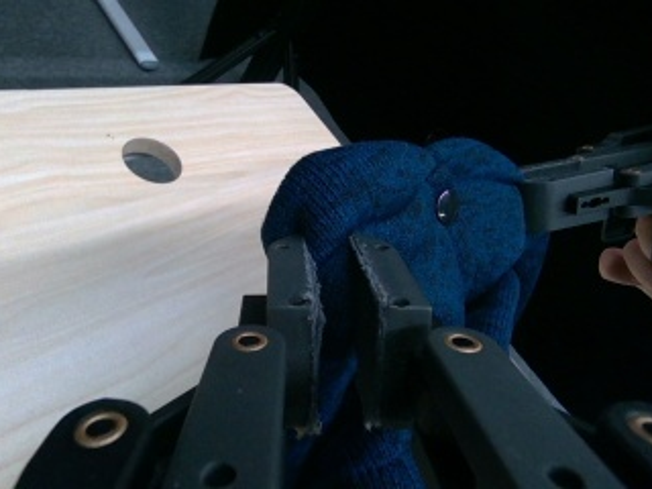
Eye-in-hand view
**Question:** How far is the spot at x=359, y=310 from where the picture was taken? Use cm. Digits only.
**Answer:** 9.3

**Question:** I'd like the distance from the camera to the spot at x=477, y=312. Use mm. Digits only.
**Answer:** 178

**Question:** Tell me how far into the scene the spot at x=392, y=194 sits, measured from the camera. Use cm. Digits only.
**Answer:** 12.5

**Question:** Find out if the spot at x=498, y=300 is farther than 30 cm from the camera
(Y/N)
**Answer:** N.

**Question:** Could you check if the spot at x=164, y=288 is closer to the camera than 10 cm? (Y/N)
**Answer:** N.

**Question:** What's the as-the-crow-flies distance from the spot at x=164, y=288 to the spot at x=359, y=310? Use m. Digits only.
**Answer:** 0.235

